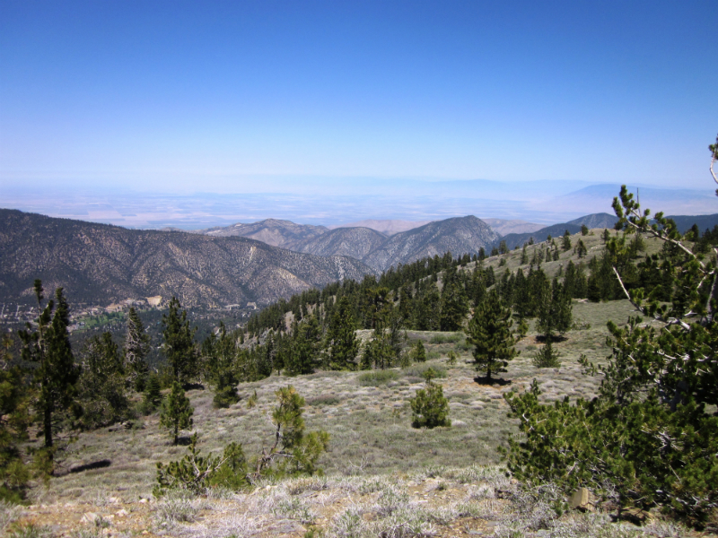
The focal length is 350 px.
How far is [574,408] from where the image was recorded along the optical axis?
814cm

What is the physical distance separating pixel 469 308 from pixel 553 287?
61.0 ft

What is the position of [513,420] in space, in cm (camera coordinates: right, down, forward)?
(834, 814, 1883)

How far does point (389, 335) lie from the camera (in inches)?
1762

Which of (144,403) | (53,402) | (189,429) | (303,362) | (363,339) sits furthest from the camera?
(363,339)

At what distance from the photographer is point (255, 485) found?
368 inches

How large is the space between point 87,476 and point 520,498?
1688 centimetres

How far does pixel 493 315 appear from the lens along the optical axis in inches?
983

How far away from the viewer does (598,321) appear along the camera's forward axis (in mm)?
47844

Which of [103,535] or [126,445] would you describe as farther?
[126,445]

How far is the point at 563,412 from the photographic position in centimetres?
791

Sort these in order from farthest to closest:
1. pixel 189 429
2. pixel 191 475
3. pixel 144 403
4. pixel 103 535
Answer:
1. pixel 144 403
2. pixel 189 429
3. pixel 191 475
4. pixel 103 535

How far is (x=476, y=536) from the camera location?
5703 mm

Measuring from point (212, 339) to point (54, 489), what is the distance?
38.2 m

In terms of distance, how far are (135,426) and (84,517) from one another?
22731mm

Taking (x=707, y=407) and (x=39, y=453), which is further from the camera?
(x=707, y=407)

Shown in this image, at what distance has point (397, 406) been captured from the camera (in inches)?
862

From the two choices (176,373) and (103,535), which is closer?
(103,535)

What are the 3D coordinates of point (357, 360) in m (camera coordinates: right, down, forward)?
(-0.18, 12.56, 47.75)

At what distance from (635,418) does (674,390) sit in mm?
1346

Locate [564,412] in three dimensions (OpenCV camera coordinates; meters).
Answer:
(4.62, 3.22, 7.87)

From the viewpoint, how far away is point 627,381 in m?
11.2

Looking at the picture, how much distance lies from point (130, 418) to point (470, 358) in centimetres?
3153
